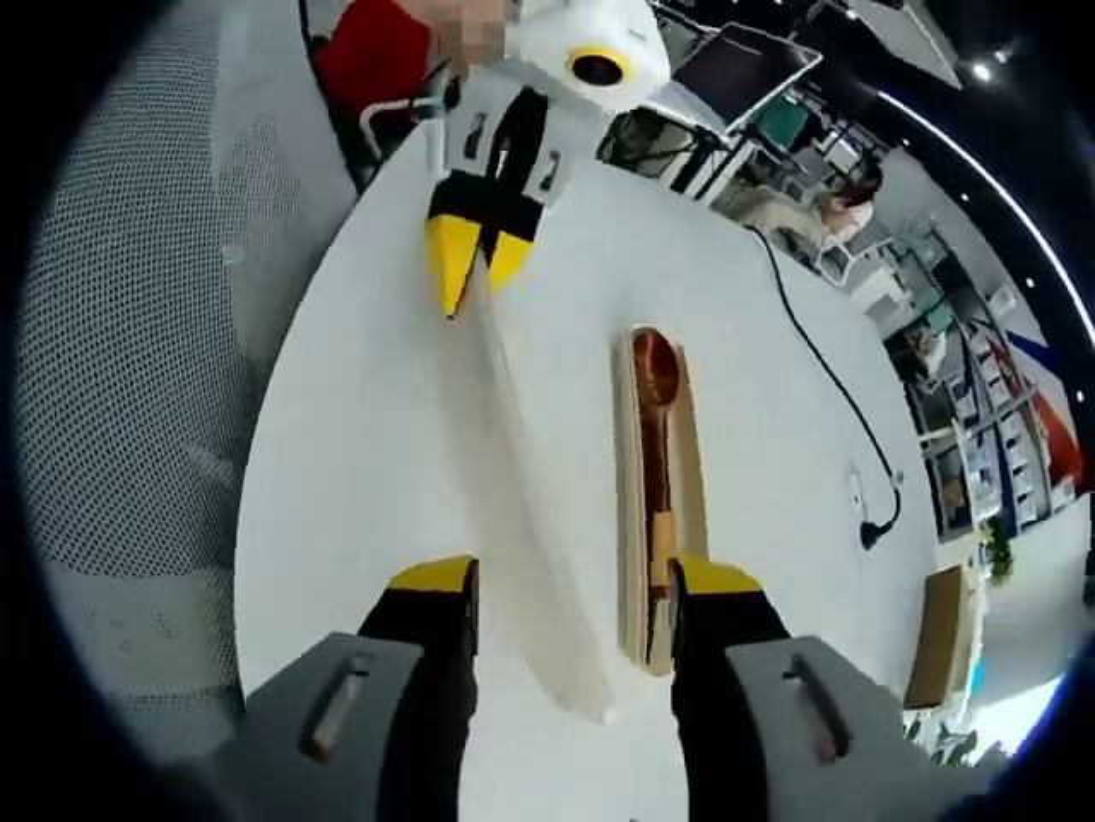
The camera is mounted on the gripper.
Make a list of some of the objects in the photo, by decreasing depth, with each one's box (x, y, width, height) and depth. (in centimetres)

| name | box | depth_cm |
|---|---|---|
| wooden spoon | [633, 327, 48, 334] | 25.3 |
| beige rectangular tray | [613, 329, 95, 347] | 23.3 |

